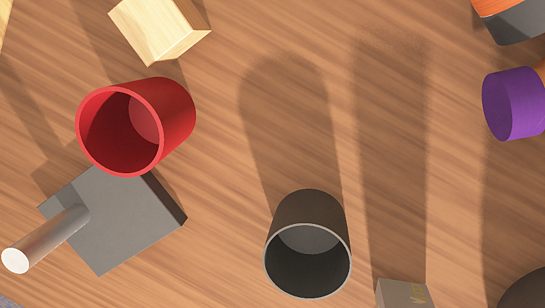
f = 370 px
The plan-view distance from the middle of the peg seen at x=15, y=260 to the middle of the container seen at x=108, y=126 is 0.086 m.
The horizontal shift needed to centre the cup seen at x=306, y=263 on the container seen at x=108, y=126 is 0.111 m.
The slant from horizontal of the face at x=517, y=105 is 13°.
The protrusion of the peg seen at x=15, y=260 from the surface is 0.052 m.
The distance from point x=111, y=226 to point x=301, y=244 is 0.121 m.
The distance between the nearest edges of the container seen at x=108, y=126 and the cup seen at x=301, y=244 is 0.066 m.
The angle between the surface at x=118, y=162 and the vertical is 1°.
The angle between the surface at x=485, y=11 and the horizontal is 81°.
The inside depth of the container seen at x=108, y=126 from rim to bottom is 0.045 m.
